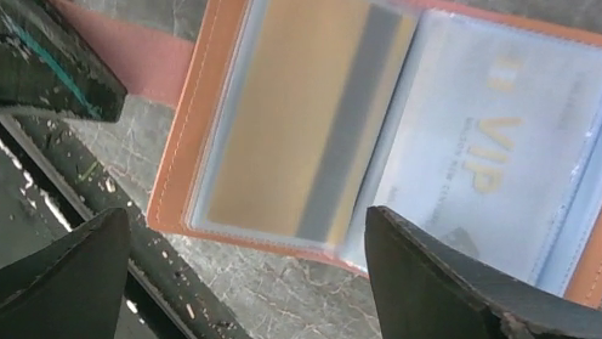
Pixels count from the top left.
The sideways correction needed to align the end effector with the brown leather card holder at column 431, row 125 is 0.063 m to the right.
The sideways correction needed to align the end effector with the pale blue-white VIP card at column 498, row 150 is 0.083 m to the right.
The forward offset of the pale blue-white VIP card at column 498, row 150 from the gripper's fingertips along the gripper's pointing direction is 0.030 m.
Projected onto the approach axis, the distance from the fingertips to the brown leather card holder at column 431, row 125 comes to 0.040 m.
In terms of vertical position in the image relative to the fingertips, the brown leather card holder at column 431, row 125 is further up.
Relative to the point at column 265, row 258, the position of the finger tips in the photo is higher.
